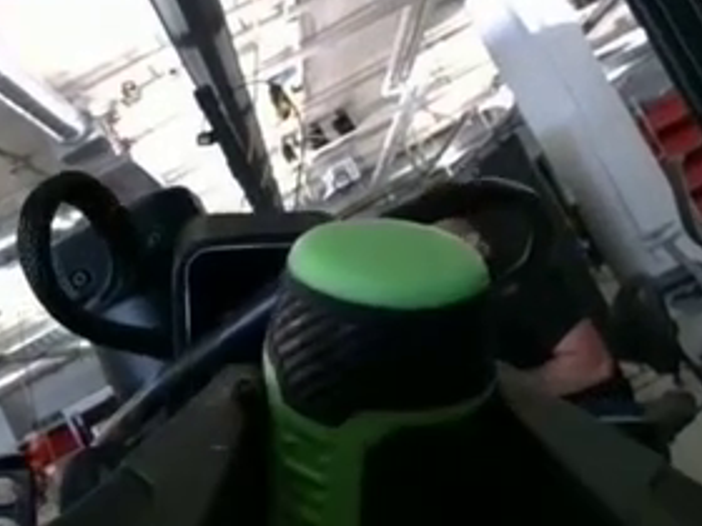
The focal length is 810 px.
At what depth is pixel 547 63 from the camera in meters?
4.477

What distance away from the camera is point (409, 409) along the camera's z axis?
0.271 ft

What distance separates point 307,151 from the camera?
16.837ft

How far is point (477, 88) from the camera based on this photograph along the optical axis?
515.7 centimetres

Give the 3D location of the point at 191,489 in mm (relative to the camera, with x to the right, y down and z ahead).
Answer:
(-14, 19, 69)

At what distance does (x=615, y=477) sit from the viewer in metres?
0.074

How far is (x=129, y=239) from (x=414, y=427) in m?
0.186

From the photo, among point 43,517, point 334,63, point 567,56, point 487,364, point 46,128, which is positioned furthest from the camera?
point 334,63

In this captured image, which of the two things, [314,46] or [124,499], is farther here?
[314,46]

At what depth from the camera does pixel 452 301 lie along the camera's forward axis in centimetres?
8.3

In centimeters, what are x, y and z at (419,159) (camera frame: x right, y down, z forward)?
(42.6, -65.9, 517.8)

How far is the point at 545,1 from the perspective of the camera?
447.1 centimetres

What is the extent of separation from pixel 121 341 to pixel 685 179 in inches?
186.60

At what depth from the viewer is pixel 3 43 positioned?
11.223 ft

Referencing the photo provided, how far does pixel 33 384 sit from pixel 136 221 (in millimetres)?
5252

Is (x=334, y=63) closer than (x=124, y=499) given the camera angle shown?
No

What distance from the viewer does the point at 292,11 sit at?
4.275 m

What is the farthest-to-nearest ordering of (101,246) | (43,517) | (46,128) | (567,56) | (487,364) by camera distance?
1. (567,56)
2. (46,128)
3. (101,246)
4. (43,517)
5. (487,364)

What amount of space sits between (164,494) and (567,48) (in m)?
4.683

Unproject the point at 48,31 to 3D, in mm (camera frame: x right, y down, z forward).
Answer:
(-1332, -1021, 3491)

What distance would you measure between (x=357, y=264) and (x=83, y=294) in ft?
0.600

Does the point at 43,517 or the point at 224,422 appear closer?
the point at 224,422
